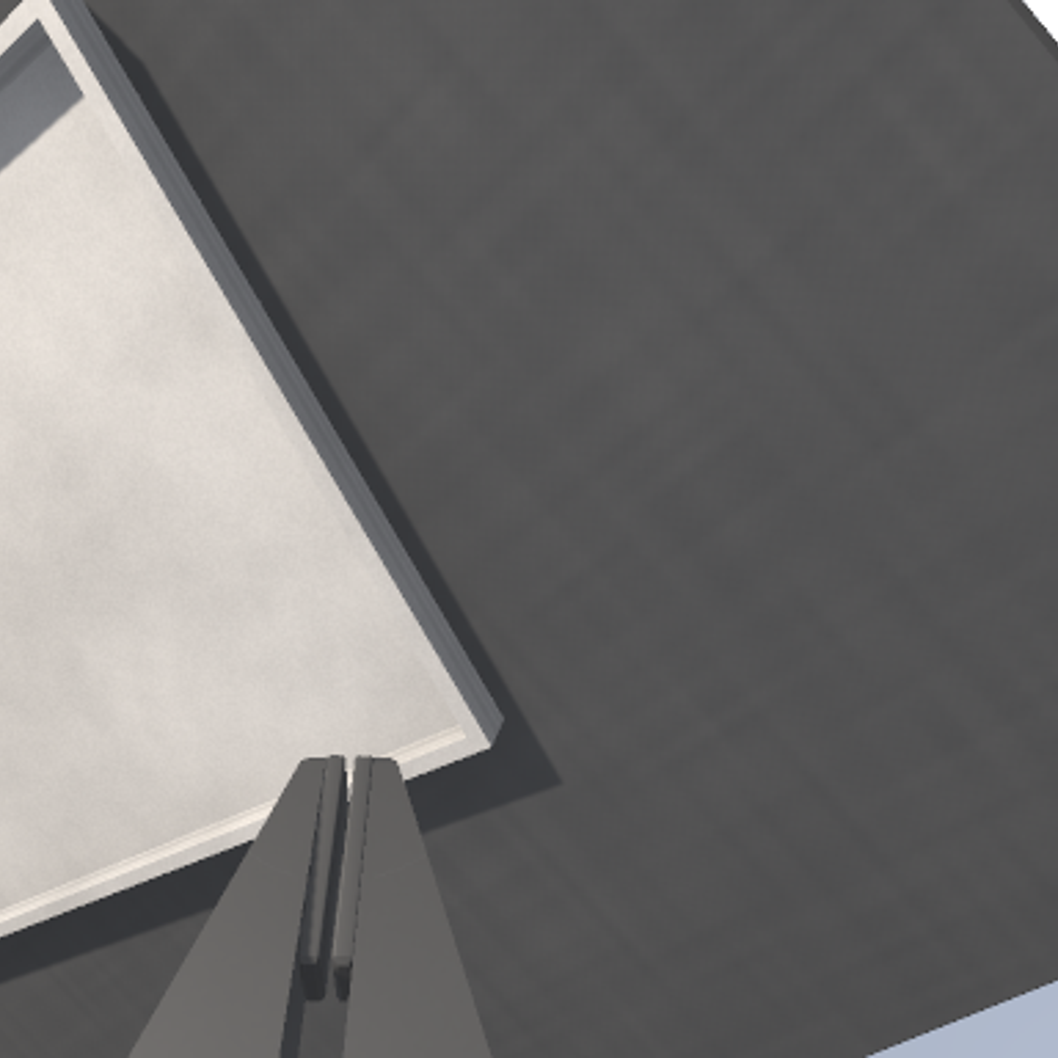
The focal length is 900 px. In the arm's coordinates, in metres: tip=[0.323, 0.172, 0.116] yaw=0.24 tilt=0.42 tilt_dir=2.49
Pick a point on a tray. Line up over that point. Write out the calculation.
Tray: pixel (75, 519)
Spot straight below the gripper: (499, 560)
Offset right in the picture ≈ -0.088 m
Offset up in the picture ≈ 0.000 m
Picture right, in the arm's axes = (cos(yaw), sin(yaw)) = (cos(0.24), sin(0.24)) = (0.971, 0.238)
Picture up, in the arm's axes = (-sin(yaw), cos(yaw)) = (-0.238, 0.971)
Move = offset right × picture right + offset up × picture up = -0.088 × (0.971, 0.238) + 0.000 × (-0.238, 0.971) = (-0.085, -0.021) m
Target = tip + move = (0.323, 0.172) + (-0.085, -0.021) = (0.238, 0.151) m
Length of the move = √((-0.085)² + (-0.021)²) = 0.088 m
Lined up before the move (within 0.02 m)? 0.088 ≥ 0.02, so no
